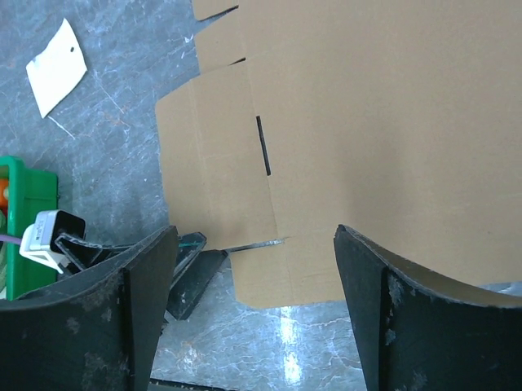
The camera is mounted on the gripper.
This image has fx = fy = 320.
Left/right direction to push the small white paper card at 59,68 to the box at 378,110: right.
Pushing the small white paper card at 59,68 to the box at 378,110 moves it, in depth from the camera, closer
